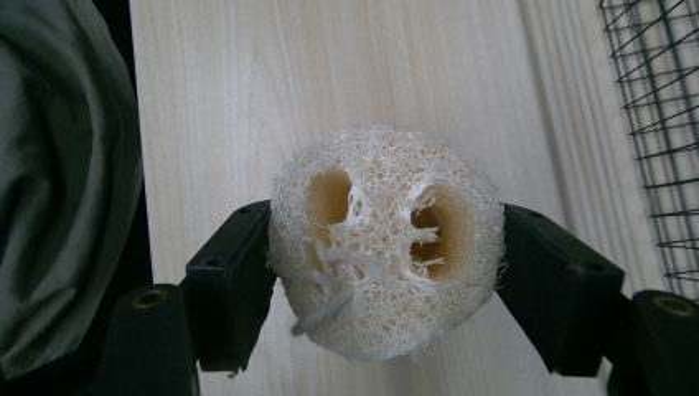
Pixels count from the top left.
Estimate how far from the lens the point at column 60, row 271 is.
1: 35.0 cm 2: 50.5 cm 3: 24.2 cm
3
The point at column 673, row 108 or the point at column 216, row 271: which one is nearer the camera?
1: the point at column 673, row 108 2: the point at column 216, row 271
2
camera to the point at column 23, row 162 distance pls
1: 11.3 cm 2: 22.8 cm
2
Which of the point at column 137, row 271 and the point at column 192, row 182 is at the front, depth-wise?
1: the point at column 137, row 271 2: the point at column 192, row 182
2
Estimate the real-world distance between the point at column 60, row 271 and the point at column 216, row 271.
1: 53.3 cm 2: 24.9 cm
2
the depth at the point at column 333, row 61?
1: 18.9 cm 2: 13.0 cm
1
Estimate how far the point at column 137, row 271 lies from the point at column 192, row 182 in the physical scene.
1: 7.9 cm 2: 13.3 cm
2
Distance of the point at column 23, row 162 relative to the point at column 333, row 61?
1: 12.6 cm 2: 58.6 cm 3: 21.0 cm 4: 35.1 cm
3
